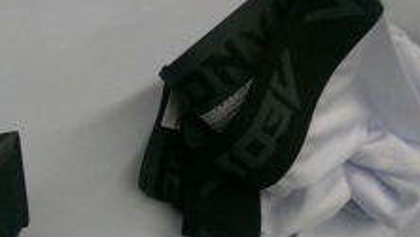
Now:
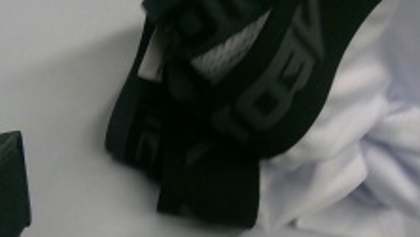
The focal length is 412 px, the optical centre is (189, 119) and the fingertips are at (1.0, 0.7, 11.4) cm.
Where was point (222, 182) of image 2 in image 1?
[230, 208]
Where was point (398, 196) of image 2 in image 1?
[380, 211]
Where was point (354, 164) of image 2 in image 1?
[339, 186]
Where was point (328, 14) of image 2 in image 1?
[300, 74]
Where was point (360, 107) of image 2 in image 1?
[339, 140]
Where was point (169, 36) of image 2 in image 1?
[181, 99]
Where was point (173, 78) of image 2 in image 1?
[187, 129]
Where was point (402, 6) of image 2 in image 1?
[364, 58]
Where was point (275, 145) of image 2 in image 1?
[266, 178]
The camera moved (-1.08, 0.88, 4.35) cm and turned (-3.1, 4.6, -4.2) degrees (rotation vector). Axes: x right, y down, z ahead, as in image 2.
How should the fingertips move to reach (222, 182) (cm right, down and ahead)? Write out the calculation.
Match in image 1: (230, 208)
Lens distortion: small
Without the rotation = (230, 208) rotated by (3.1, -4.6, 4.2) degrees = (191, 186)
Shift in x = 191 - 222 = -31 px
Pixels from centre = 191 - 189 = 2 px
Depth = (focal length * move right - pixels from centre * move ahead) / shift = (412 * (-1.08) - 2 * 4.35) / (-31) = (-444.96 - 8.7) / (-31) = -453.66 / (-31) = 14.6 cm
Right of the camera = (x - centre x) * depth / focal length = (222 - 189) * 14.6 / 412 = 1.2 cm
Down from the camera = (y - centre y) * depth / focal length = (182 - 119) * 14.6 / 412 = 2.2 cm
Offset = (right, down, depth) - fingertips = (1.2, 2.2, 14.6) - (1.0, 0.7, 11.4) = (0.2, 1.5, 3.2) cm
If I closed now, would that point be between the fingertips? no
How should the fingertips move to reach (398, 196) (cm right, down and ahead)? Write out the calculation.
Match in image 1: (380, 211)
Lens distortion: small
Without the rotation = (380, 211) rotated by (3.1, -4.6, 4.2) degrees = (333, 197)
Shift in x = 333 - 398 = -65 px
Pixels from centre = 333 - 189 = 144 px
Depth = (focal length * move right - pixels from centre * move ahead) / shift = (412 * (-1.08) - 144 * 4.35) / (-65) = (-444.96 - 626.4) / (-65) = -1071.36 / (-65) = 16.5 cm
Right of the camera = (x - centre x) * depth / focal length = (398 - 189) * 16.5 / 412 = 8.4 cm
Down from the camera = (y - centre y) * depth / focal length = (196 - 119) * 16.5 / 412 = 3.1 cm
Offset = (right, down, depth) - fingertips = (8.4, 3.1, 16.5) - (1.0, 0.7, 11.4) = (7.4, 2.4, 5.1) cm
If I closed now, would that point be between the fingertips? no
